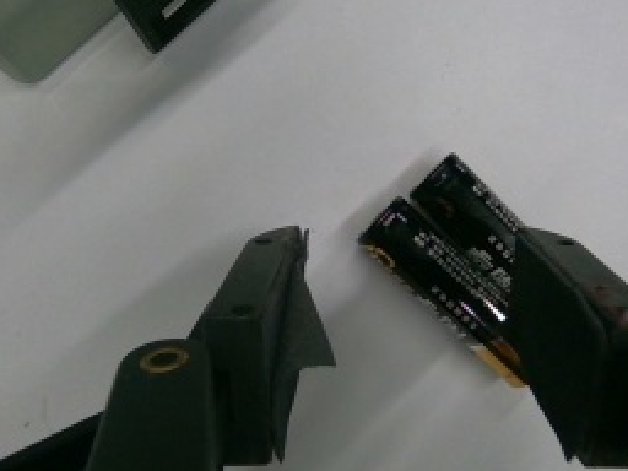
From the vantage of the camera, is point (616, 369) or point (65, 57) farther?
point (65, 57)

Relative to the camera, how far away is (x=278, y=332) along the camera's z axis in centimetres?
8.0

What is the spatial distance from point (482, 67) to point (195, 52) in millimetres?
69

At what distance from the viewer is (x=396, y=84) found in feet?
0.420

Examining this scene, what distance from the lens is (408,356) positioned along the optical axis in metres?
0.120

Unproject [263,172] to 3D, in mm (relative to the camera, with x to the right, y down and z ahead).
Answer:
(-11, -14, 123)

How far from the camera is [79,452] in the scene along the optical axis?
6.3cm

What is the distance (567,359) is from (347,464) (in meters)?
0.060

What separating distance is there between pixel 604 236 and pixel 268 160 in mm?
85

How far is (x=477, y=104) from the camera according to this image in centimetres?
12.9

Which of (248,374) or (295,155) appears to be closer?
(248,374)

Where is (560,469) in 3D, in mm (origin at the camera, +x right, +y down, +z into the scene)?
(58, 55, 119)

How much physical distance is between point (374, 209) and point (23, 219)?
75 mm

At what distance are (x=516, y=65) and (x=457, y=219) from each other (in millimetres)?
48

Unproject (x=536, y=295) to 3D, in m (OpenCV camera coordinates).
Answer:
(0.037, 0.010, 0.085)

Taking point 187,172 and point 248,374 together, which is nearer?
point 248,374

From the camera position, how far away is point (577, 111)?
13.1cm

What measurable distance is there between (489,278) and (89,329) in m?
0.086

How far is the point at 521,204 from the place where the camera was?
12.6 cm

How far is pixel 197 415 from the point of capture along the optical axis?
56mm

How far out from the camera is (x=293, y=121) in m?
0.125
